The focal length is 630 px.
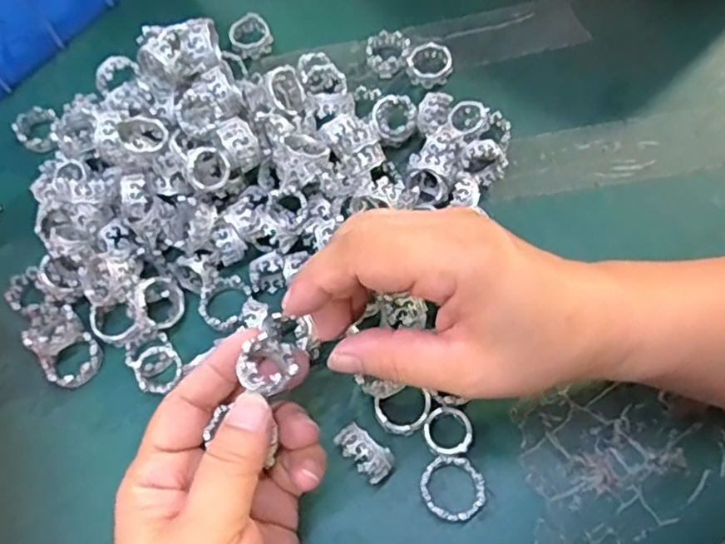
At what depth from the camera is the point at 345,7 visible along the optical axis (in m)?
0.435

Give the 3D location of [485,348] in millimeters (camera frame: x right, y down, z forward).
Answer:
(43, 27, 225)

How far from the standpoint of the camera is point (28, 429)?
318 millimetres

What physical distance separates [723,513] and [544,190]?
18.0cm

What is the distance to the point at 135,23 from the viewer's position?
1.466 feet

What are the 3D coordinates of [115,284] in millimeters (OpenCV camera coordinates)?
(-124, 6, 318)

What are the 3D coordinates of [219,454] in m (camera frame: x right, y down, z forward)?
(-0.051, 0.065, 0.225)

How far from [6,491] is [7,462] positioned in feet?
0.046

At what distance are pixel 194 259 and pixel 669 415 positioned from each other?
246 millimetres

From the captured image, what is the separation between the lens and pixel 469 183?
0.333 metres

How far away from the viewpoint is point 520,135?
1.227ft

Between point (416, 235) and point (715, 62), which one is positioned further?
point (715, 62)

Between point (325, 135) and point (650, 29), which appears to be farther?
point (650, 29)

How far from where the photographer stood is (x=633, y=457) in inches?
11.48

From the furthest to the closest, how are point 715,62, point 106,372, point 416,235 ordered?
point 715,62, point 106,372, point 416,235

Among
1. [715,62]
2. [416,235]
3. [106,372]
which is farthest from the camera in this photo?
[715,62]

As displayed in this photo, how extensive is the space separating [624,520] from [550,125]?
0.218 metres

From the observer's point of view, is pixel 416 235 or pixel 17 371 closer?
pixel 416 235

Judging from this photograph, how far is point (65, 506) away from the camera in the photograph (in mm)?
302

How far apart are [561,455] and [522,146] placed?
0.176m

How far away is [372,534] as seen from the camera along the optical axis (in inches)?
11.16

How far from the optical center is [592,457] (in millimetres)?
294

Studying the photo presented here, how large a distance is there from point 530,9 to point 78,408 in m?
0.364
